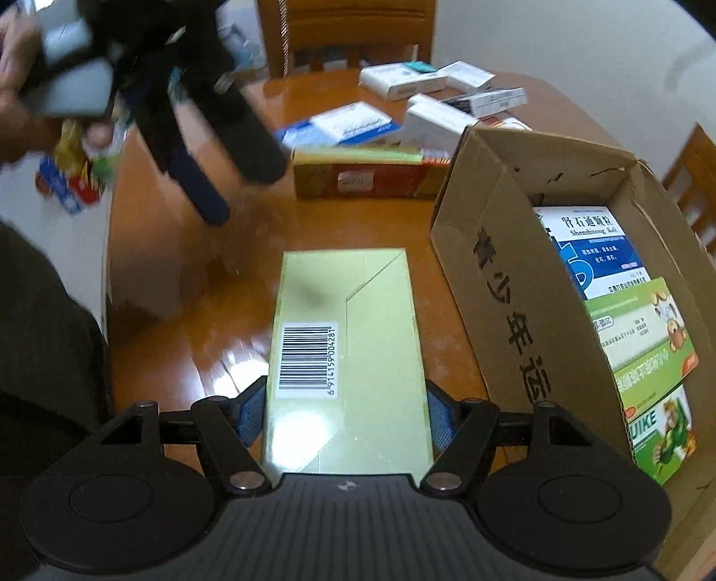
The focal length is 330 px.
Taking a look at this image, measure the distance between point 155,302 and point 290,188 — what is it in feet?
0.490

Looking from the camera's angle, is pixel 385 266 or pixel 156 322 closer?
pixel 385 266

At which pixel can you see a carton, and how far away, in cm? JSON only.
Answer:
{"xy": [506, 268], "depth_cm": 16.6}

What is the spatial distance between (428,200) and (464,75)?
1.053 ft

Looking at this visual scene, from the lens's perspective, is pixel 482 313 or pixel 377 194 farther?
pixel 377 194

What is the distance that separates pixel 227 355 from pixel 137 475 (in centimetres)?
15.9

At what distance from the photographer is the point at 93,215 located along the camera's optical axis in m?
1.263

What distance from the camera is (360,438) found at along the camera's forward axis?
107mm

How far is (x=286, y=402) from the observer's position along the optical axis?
11.3cm

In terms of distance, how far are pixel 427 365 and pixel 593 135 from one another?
1.828ft

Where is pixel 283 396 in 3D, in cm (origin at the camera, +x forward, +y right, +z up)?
(11.4, -2.3, -3.2)

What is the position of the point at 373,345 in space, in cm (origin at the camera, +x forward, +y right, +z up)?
(12.4, 1.0, -1.4)

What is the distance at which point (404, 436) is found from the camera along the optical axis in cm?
10.7

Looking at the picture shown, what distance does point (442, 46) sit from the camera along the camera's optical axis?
1468 millimetres

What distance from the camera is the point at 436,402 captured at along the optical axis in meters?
0.111

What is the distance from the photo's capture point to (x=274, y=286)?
231mm

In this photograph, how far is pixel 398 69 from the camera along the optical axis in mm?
379

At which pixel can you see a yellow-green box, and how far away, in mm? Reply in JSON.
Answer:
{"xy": [347, 340], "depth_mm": 125}

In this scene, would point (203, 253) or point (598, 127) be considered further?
point (598, 127)
